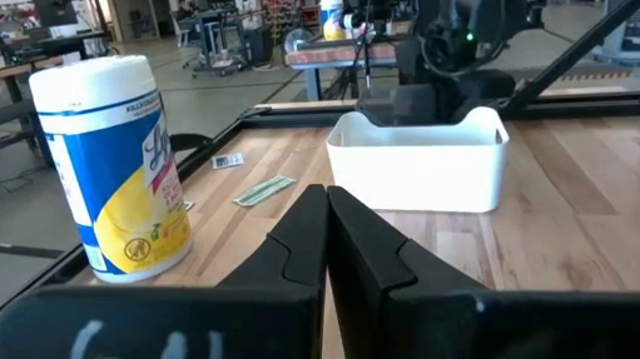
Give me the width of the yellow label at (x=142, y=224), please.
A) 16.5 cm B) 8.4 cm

B) 8.4 cm

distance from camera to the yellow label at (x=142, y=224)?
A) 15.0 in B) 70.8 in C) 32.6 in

A) 15.0 in

